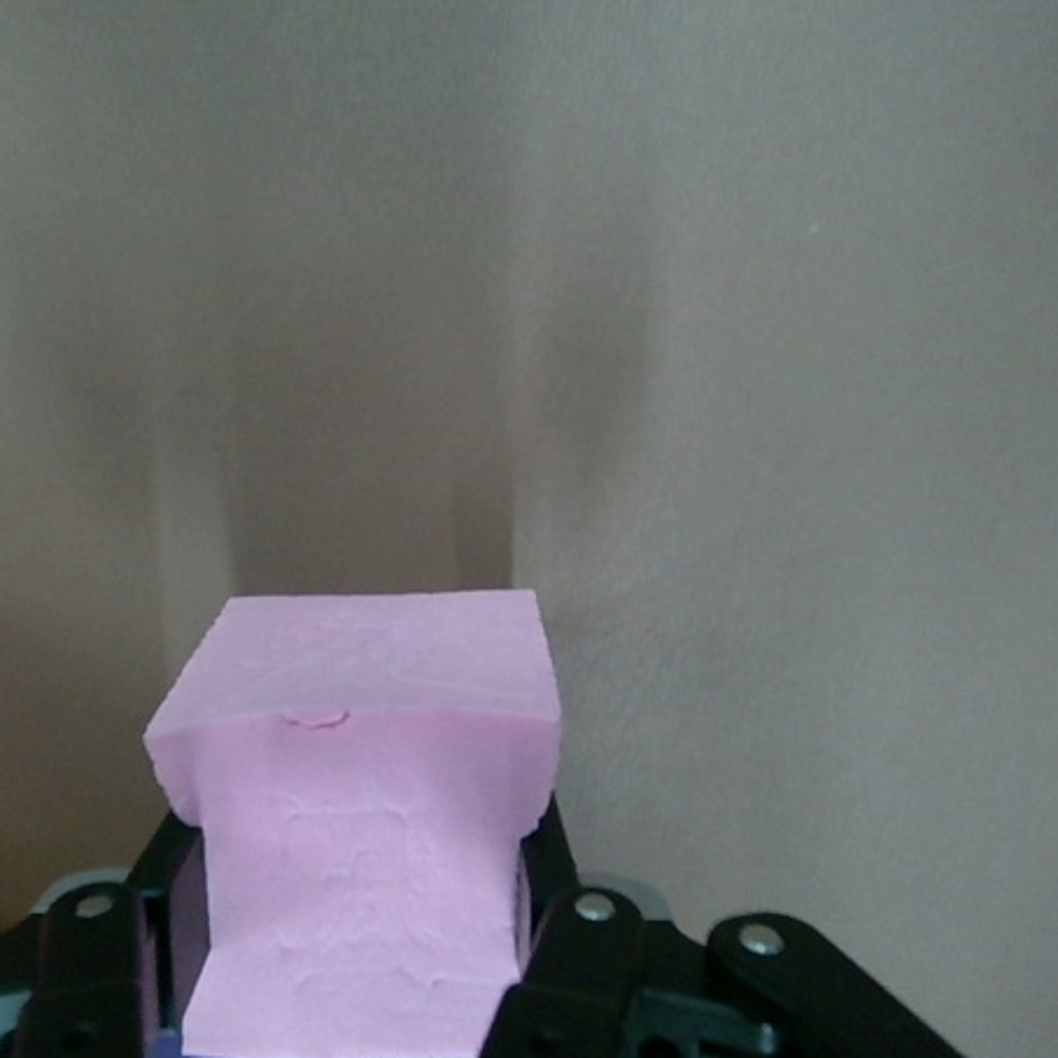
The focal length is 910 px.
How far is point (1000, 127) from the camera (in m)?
0.182
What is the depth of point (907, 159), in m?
0.185
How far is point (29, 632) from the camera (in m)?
0.234
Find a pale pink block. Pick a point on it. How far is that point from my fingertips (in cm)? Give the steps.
Where the fingertips would meet: pixel (367, 861), depth ~ 16.4 cm
Pale pink block: pixel (357, 744), depth ~ 13.1 cm
Ahead = object depth - fingertip depth = 13.1 - 16.4 = -3.3 cm
Right of the fingertips ~ 0.1 cm
Down from the fingertips ~ -3.0 cm
Distance = sqrt(ahead**2 + right**2 + down**2) = sqrt((-3.3)**2 + 0.1**2 + (-3.0)**2) = 4.5 cm
